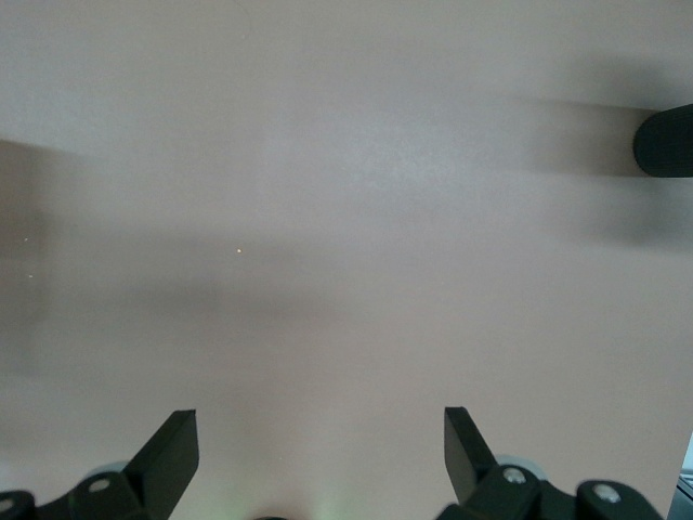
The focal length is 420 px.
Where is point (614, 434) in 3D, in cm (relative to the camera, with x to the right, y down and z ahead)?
(44.7, 29.1, 69.8)

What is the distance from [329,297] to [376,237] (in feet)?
0.379

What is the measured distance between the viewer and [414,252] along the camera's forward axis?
63.6 centimetres

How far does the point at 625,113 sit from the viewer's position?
61.0cm

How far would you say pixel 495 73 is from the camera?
0.596 metres

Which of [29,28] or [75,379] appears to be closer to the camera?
[29,28]

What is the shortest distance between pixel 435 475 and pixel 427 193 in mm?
468

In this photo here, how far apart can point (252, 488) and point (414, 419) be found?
29.3 cm

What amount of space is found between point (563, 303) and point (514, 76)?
0.352 metres

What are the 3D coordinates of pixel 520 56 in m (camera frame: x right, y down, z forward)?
(0.244, -0.292, 0.593)

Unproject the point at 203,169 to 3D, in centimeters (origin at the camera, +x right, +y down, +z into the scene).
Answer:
(-21.2, -13.4, 60.7)

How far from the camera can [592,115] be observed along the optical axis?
0.609 m

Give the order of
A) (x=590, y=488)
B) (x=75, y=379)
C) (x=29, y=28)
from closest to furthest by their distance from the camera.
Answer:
(x=590, y=488) < (x=29, y=28) < (x=75, y=379)

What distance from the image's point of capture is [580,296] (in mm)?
655

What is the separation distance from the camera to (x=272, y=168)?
1.998 ft

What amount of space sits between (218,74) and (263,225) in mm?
221

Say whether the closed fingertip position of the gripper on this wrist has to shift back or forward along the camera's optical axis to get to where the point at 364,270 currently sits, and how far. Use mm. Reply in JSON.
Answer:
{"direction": "forward", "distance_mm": 474}

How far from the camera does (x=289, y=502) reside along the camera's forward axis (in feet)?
2.303

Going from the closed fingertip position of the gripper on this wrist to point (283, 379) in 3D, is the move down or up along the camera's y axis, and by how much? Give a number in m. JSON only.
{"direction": "down", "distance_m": 0.127}

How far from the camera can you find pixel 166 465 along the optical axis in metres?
0.123

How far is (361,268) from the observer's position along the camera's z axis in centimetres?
63.8

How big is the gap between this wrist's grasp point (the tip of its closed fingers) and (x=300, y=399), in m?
0.536

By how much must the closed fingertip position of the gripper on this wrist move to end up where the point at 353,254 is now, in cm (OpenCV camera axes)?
(1.8, -7.1, 47.0)

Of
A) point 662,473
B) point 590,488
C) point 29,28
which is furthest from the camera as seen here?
point 662,473

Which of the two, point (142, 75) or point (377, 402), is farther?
point (377, 402)

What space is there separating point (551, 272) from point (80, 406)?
0.774 meters
